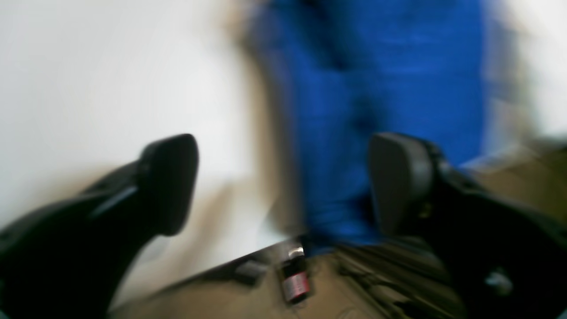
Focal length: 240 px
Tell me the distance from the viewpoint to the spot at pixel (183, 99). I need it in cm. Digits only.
15.9
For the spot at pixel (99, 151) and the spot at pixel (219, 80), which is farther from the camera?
spot at pixel (219, 80)
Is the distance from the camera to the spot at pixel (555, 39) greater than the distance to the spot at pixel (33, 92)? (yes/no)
yes
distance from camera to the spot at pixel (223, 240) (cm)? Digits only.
16.0
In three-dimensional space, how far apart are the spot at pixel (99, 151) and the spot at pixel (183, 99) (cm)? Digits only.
5.8
